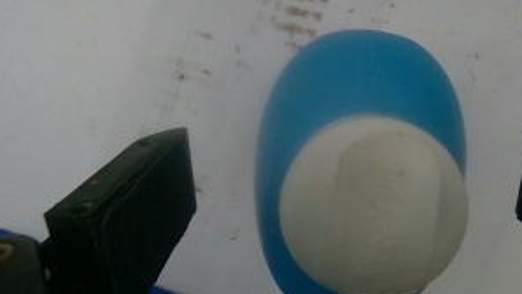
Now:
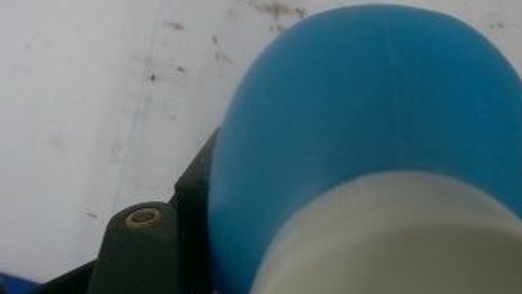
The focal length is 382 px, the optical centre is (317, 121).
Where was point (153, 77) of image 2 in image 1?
[181, 77]
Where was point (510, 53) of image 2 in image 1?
[484, 79]
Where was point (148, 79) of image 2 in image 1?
[177, 78]
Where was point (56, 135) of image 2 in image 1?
[93, 120]
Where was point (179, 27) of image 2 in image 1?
[208, 36]
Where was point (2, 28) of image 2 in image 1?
[59, 26]
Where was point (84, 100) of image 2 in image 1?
[121, 92]
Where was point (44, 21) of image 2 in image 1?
[95, 23]
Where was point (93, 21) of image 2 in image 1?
[136, 26]
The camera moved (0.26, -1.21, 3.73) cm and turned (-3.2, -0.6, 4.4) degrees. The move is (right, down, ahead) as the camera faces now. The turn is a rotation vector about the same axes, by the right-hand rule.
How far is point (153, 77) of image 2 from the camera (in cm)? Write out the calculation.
Match in image 1: (181, 77)
Lens distortion: small
With the camera's turn undone = (181, 77) rotated by (3.2, 0.6, -4.4) degrees = (181, 66)
Shift in x = 181 - 153 = 28 px
Pixels from centre = 181 - 317 = -136 px
Depth = (focal length · move right - pixels from centre · move ahead) / shift = (382 · 0.26 - (-136) · 3.73) / 28 = (99.32 - (-507.28)) / 28 = 606.6 / 28 = 21.7 cm
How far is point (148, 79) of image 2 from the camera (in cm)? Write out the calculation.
Match in image 1: (177, 78)
Lens distortion: small
With the camera's turn undone = (177, 78) rotated by (3.2, 0.6, -4.4) degrees = (177, 67)
Shift in x = 177 - 148 = 29 px
Pixels from centre = 177 - 317 = -140 px
Depth = (focal length · move right - pixels from centre · move ahead) / shift = (382 · 0.26 - (-140) · 3.73) / 29 = (99.32 - (-522.2)) / 29 = 621.52 / 29 = 21.4 cm
